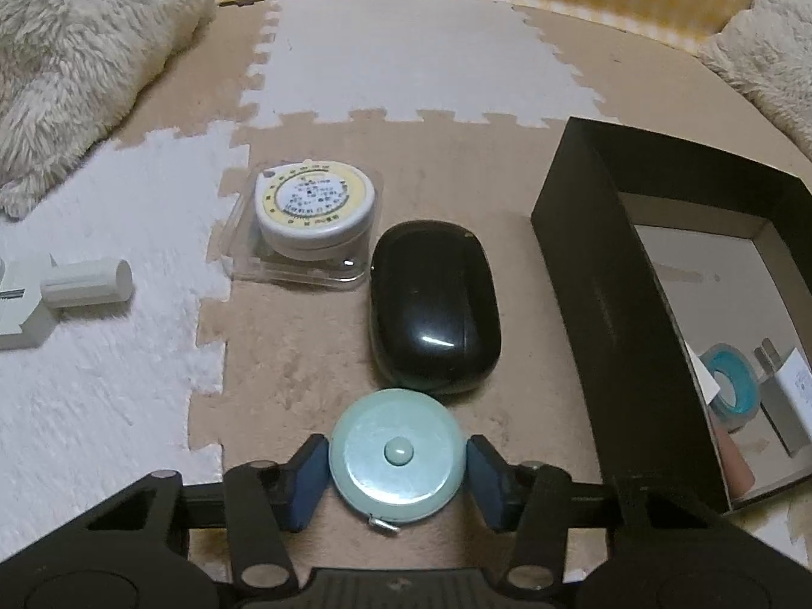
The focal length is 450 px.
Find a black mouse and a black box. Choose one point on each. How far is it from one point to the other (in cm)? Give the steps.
Black mouse: pixel (434, 321), depth ≈ 16.5 cm
Black box: pixel (595, 236), depth ≈ 16.7 cm
Offset across the image ≈ 7.6 cm
Depth offset = 16.7 - 16.5 = 0.2 cm
Total distance = √(offset across the image² + depth offset²) = √(7.6² + 0.2²) = 7.6 cm
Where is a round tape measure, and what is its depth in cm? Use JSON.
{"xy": [313, 209], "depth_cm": 17.8}
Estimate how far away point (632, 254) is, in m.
0.14
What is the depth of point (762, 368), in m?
0.19
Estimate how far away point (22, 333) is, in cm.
15.9
